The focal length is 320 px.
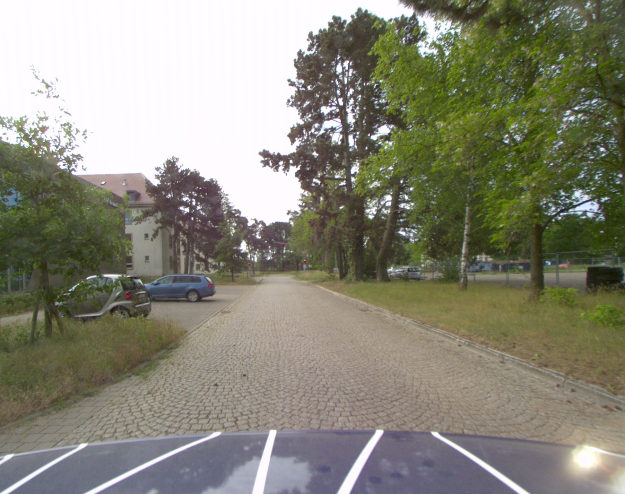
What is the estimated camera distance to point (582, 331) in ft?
22.1

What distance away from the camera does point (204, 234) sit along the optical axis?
147 feet

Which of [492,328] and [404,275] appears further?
[404,275]

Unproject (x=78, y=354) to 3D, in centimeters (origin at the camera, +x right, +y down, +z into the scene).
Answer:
(-386, 174, 460)

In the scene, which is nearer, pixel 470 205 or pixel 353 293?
pixel 470 205

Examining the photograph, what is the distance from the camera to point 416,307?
1100cm

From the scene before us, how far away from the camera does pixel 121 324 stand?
25.4 ft

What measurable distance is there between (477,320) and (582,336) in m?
2.11

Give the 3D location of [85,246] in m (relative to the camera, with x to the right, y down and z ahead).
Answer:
(-4.42, -0.02, 5.61)

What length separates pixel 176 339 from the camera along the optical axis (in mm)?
6754

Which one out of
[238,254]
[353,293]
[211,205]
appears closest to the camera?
[353,293]

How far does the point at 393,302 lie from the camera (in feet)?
41.3

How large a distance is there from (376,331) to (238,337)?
12.0ft

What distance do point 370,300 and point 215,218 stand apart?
114 ft

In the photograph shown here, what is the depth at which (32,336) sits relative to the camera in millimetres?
6738

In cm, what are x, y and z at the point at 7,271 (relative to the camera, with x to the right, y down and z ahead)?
(-558, 44, 507)

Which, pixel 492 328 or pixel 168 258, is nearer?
pixel 492 328

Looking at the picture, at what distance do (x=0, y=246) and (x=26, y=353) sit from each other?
2266mm

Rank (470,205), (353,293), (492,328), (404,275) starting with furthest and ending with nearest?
(404,275)
(353,293)
(470,205)
(492,328)

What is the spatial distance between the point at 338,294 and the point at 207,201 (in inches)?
1210

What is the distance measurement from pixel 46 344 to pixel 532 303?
12.6m

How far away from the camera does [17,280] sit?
6.14 meters

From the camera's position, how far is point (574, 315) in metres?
8.63
